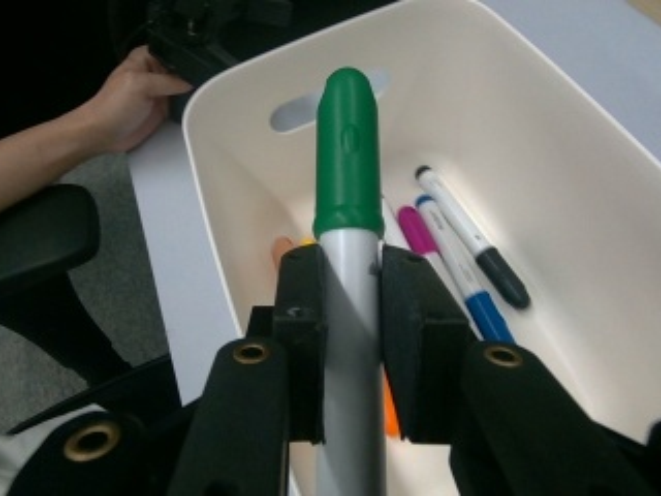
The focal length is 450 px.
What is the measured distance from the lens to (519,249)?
31.9cm

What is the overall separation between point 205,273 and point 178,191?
0.306 feet

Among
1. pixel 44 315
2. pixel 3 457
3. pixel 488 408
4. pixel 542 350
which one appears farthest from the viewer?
pixel 44 315

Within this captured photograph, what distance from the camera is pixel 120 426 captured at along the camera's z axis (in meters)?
0.06

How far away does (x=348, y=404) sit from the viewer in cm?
8.8

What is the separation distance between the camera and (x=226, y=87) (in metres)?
0.25

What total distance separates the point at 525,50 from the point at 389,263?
19.6 cm

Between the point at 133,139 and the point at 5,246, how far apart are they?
0.14 metres

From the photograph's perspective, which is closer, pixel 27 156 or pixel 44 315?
pixel 27 156

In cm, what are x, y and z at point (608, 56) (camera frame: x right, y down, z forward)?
(25.2, -17.4, 42.1)

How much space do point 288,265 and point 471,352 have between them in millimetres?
41

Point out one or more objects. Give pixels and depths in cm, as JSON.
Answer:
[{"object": "green-capped marker", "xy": [345, 195], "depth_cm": 10.8}]

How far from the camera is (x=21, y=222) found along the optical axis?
1.204 ft

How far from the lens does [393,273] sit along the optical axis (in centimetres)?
9.2

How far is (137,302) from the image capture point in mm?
1135

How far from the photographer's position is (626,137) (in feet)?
0.66

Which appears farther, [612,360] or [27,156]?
[27,156]

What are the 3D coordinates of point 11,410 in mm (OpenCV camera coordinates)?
(-767, 390, 1029)
